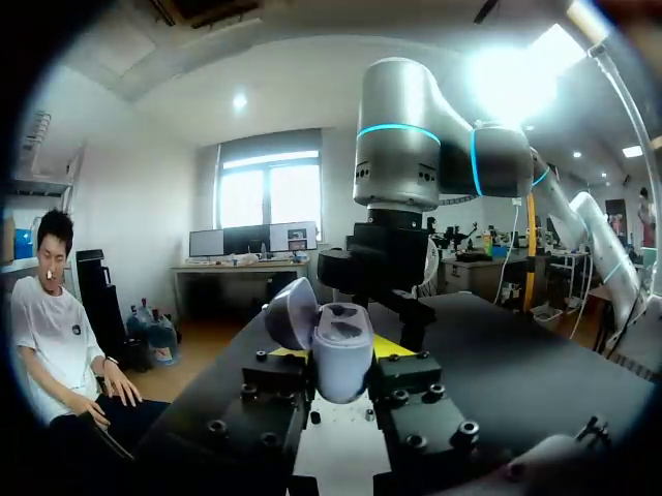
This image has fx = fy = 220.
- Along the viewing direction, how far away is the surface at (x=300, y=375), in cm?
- The distance from the camera to the surface at (x=300, y=375) is 7.8 centimetres.
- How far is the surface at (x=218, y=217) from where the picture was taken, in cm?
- The estimated depth of the surface at (x=218, y=217) from the camera is 285.1 centimetres.
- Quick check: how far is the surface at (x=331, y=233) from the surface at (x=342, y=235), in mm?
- From the surface at (x=331, y=233) to the surface at (x=342, y=235) it is 151 millimetres.
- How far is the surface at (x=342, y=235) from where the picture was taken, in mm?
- The surface at (x=342, y=235) lies at roughly 2834 millimetres from the camera.
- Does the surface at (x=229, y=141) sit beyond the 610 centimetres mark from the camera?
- no
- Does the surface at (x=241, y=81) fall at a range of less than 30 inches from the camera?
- no
